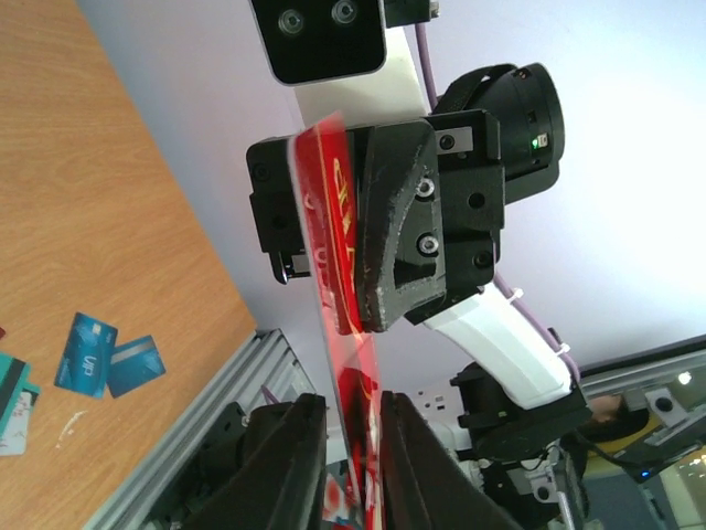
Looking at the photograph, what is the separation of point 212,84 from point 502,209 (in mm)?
648

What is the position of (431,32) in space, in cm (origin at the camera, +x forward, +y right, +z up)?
(60.6, 11.6, 32.4)

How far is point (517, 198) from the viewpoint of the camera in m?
0.256

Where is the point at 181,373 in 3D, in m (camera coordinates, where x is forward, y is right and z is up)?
(0.578, -0.226, -0.150)

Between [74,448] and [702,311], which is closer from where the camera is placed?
[74,448]

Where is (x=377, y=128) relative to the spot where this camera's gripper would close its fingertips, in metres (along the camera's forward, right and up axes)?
(0.055, 0.009, 0.080)

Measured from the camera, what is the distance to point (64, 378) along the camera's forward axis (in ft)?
1.426

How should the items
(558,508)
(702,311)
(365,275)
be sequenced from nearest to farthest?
(365,275) → (702,311) → (558,508)

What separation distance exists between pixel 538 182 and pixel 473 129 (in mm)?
103

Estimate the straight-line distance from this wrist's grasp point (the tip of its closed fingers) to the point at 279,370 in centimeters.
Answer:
72.2

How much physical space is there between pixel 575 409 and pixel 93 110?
69.8cm

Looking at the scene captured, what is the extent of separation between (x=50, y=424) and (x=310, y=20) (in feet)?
1.472

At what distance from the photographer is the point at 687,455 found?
55.5cm

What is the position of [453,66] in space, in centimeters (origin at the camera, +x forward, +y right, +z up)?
(61.5, 15.0, 27.9)

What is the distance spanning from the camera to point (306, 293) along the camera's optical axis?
0.797 metres

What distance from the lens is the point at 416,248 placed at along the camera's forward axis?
15.6 cm

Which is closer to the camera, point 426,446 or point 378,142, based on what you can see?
point 426,446

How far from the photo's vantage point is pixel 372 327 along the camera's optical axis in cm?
10.7

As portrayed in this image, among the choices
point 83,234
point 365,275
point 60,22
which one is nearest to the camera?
point 365,275

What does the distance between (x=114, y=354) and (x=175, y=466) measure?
151 millimetres

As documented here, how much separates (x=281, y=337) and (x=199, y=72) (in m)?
0.486

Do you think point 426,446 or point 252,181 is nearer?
point 426,446

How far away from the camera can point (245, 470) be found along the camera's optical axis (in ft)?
0.202

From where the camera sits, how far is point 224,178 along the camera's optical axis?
0.737m

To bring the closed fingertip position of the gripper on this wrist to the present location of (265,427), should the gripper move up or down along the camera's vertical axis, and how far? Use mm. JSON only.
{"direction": "down", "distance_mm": 158}

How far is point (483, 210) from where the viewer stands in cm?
17.4

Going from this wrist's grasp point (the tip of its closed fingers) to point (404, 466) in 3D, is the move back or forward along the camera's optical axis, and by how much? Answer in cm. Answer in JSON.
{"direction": "back", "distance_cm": 3.1}
